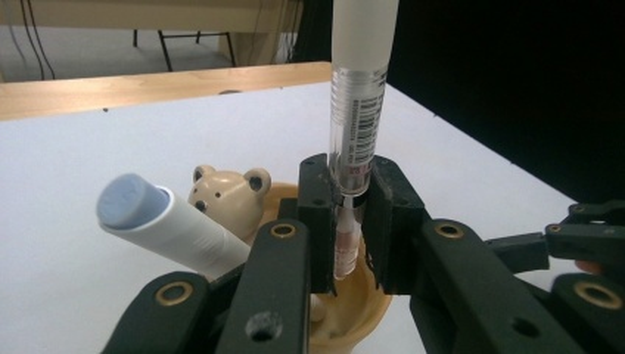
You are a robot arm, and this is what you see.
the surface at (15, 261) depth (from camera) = 171 mm
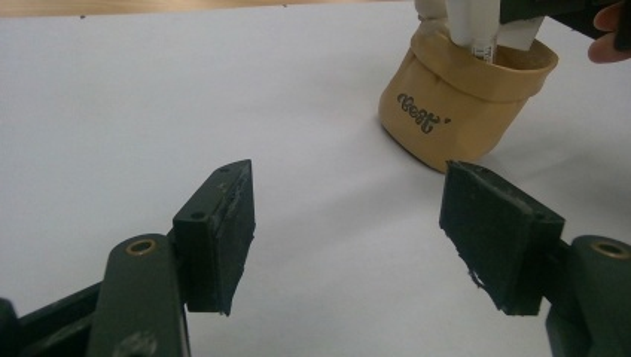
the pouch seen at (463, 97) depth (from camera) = 176 mm
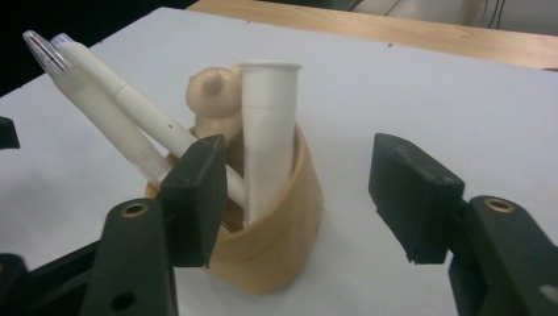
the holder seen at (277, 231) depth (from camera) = 115 mm
